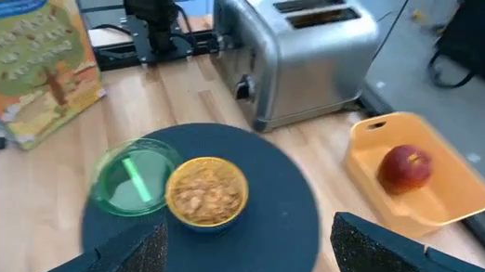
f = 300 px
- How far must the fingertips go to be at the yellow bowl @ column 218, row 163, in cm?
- roughly 37 cm
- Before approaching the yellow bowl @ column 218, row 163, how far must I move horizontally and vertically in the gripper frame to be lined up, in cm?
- 2 cm left, 11 cm down
